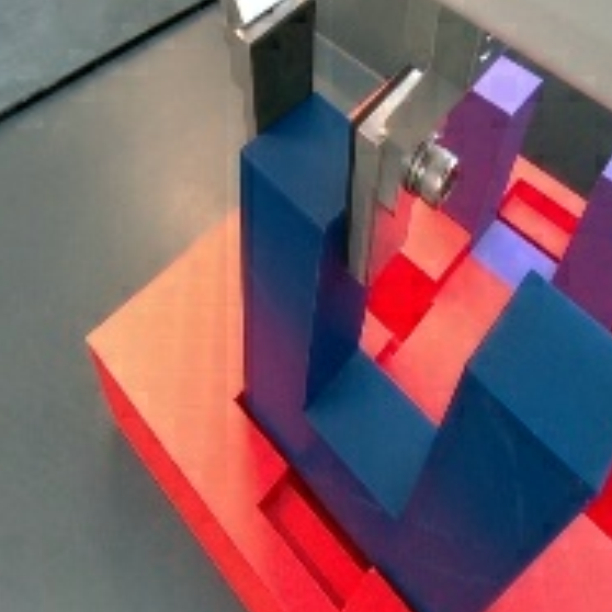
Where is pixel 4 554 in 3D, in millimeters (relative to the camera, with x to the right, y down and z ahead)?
(-136, 84, 227)

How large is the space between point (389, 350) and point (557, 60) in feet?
0.567

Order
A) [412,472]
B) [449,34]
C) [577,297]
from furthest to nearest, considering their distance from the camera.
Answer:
[577,297]
[412,472]
[449,34]

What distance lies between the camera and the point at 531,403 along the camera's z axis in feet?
0.355

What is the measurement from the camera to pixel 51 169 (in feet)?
1.154

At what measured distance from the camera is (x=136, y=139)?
1.219ft

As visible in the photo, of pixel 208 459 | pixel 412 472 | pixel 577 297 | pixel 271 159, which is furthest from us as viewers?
pixel 577 297

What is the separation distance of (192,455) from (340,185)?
0.106 m

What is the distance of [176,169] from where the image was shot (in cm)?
35.9

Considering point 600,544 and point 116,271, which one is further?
point 116,271

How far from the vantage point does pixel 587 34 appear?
0.065 m

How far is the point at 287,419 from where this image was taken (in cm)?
18.7

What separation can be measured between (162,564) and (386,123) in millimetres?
185

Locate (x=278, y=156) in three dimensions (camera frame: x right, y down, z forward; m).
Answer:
(-0.008, -0.030, 0.139)

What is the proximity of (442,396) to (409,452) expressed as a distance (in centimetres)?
6.0

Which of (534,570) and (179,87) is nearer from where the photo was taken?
(534,570)

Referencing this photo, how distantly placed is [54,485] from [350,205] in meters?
0.195

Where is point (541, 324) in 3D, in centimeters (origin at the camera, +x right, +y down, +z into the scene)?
(5.4, 0.3, 11.7)

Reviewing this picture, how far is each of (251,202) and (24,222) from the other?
24.7cm

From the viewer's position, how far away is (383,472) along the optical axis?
170 mm

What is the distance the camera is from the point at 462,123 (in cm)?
24.2

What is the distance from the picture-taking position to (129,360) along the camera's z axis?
0.710 feet
